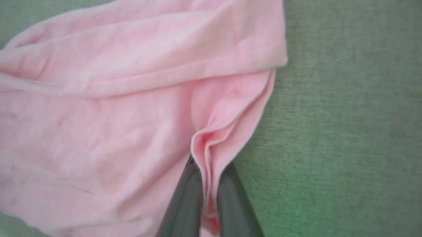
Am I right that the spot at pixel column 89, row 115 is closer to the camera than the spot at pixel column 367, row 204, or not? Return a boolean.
False
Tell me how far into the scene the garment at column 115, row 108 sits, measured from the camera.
4.1 inches.
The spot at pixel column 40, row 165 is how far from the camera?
4.5 inches.
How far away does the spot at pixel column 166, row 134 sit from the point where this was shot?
3.7 inches.
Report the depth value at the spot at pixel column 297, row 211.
3.2 inches.
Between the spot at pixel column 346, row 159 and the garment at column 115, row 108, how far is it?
5.3 inches.
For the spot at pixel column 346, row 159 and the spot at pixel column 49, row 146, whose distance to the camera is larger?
The spot at pixel column 49, row 146.
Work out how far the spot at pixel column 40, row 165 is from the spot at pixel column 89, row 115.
2.2 inches.
